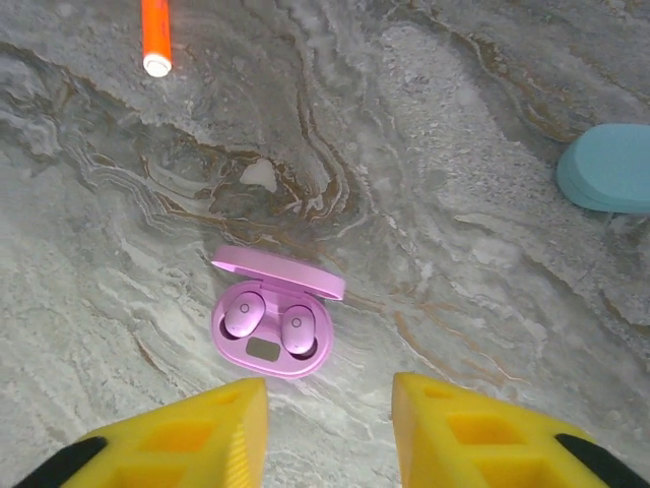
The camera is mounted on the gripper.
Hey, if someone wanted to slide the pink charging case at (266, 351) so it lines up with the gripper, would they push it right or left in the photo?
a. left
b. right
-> b. right
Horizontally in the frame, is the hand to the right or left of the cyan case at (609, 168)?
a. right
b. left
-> b. left
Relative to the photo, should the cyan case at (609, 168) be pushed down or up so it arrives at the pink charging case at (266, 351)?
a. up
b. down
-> b. down
